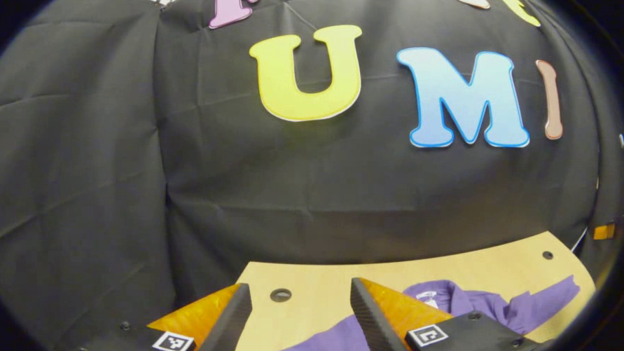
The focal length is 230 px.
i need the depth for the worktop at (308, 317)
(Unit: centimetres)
About 44.6cm.

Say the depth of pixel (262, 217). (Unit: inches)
About 28.0in.

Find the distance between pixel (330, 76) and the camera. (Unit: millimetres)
About 620mm.

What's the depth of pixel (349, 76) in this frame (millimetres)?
About 579mm.

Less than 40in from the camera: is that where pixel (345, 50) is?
Yes.

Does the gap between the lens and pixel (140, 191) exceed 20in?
Yes.

